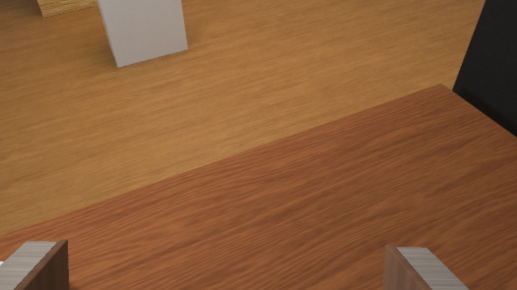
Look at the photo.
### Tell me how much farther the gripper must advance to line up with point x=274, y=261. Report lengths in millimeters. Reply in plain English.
Projected onto the approach axis, the distance from the fingertips to point x=274, y=261 comes to 275mm.

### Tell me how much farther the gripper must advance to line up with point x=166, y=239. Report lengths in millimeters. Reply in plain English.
Projected onto the approach axis, the distance from the fingertips to point x=166, y=239 comes to 302mm.

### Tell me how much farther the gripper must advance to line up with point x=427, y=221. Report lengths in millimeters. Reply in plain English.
Projected onto the approach axis, the distance from the fingertips to point x=427, y=221 comes to 303mm.

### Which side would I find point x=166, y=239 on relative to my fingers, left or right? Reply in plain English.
Relative to the gripper, point x=166, y=239 is on the left.

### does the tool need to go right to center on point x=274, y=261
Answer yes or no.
Yes.

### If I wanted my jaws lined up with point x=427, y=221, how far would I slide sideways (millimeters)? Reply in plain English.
Compared with the fingertips, point x=427, y=221 sits off to the side by 204mm right.

